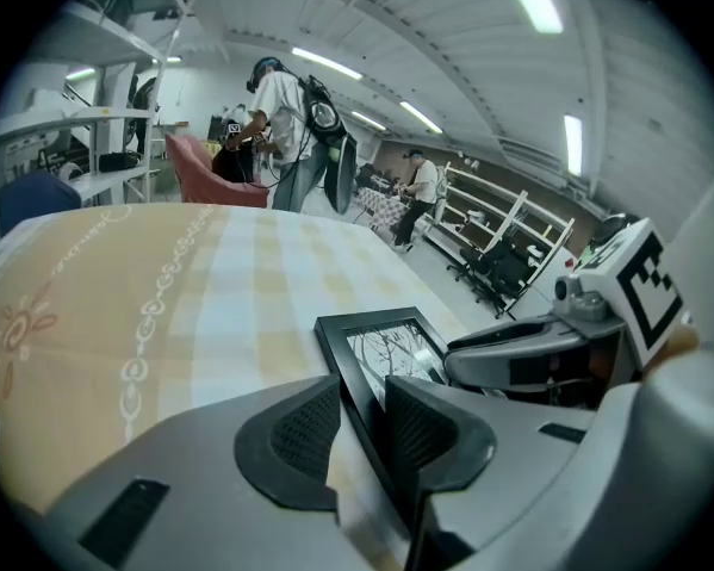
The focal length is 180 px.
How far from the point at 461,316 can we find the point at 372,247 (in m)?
2.262

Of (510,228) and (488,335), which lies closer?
(488,335)

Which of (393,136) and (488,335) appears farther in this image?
(393,136)

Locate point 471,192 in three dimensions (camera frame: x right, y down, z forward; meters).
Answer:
(2.602, -2.151, 3.458)

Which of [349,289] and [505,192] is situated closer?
[349,289]

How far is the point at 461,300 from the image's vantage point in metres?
2.449

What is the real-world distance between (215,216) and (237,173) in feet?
3.932

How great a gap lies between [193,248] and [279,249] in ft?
0.299

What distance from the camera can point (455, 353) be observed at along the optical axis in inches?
4.77

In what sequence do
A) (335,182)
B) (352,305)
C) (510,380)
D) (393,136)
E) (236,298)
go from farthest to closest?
1. (393,136)
2. (335,182)
3. (352,305)
4. (236,298)
5. (510,380)

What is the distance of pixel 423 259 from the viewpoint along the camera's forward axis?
318.0 centimetres

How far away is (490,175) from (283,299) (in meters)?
5.023

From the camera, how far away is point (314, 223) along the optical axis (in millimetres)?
298

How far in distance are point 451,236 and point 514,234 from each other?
144.6 cm

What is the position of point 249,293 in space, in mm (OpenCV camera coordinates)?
(-86, 6, 133)

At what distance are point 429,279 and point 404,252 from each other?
690 millimetres

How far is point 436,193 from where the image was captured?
249.0 centimetres

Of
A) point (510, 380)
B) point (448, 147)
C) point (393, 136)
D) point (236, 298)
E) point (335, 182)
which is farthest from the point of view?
point (393, 136)

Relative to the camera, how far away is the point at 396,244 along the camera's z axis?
299.3 centimetres

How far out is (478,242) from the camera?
11.244ft

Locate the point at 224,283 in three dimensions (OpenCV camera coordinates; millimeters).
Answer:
(-109, -3, 129)

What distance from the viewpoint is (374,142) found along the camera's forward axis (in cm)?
505.9

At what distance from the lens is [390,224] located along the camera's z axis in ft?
9.165
